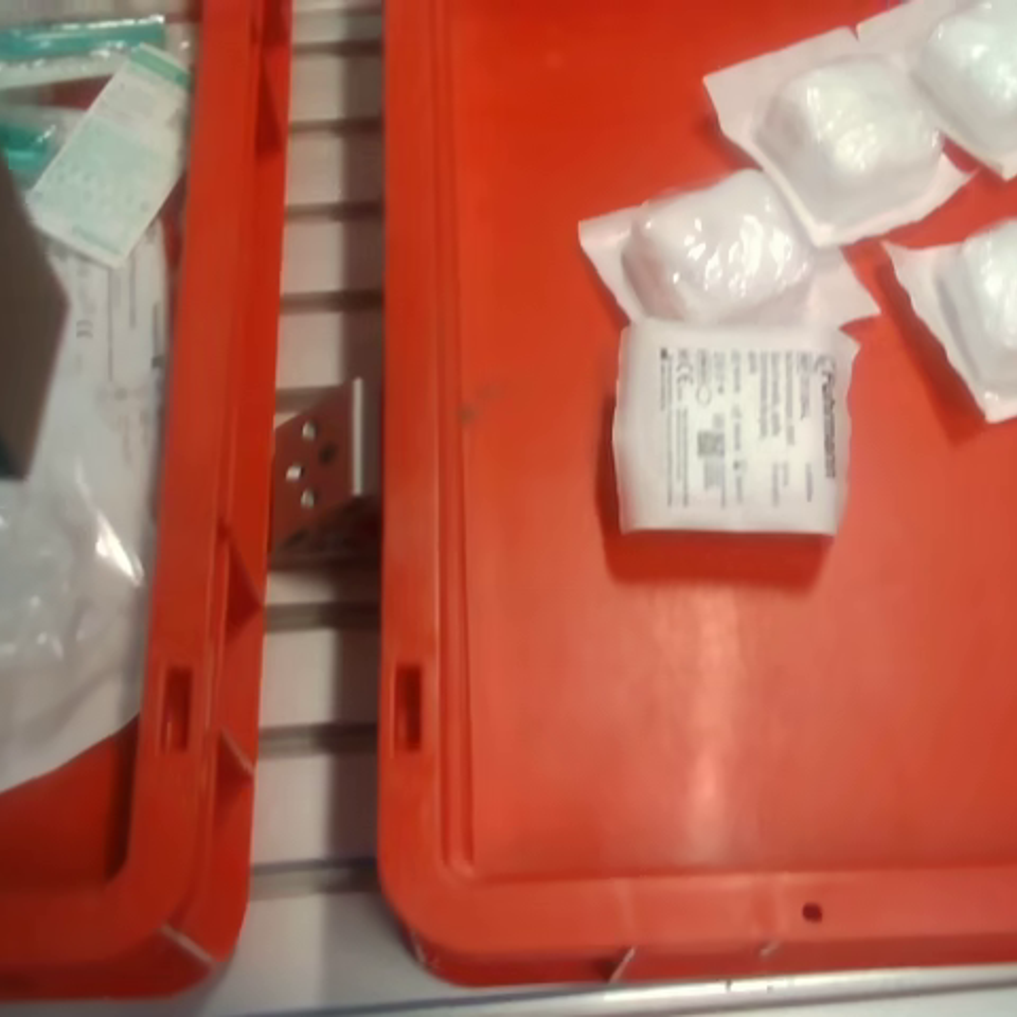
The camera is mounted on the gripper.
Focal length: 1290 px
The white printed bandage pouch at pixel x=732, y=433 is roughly 7cm across.
